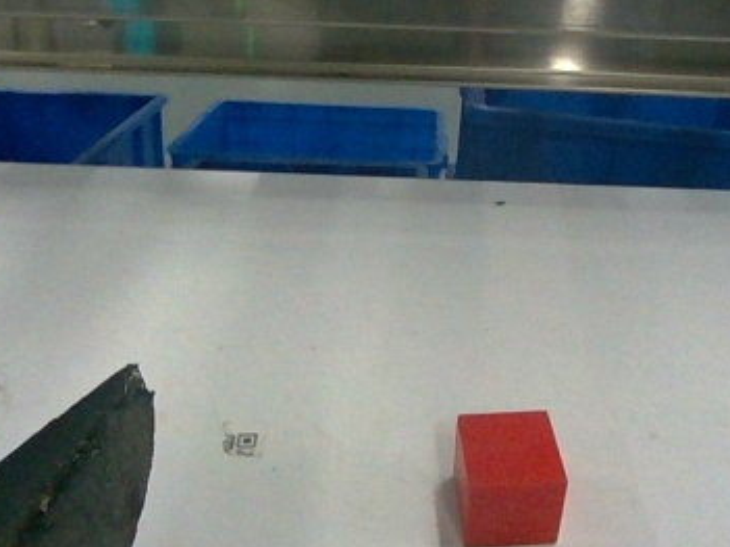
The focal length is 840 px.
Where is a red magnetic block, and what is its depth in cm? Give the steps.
Position in the image: (510, 477)
Edges: (507, 413), (514, 546)
Span in pixels = sqrt((514 - 507)**2 + (546 - 413)**2) = 133 px
Physical span ~ 4.8 cm
Depth = focal length * physical span / span in pixels = 840 * 4.8 / 133 = 30.3 cm
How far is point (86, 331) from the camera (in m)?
0.412
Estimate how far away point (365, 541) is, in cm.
31.3
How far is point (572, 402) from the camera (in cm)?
37.9
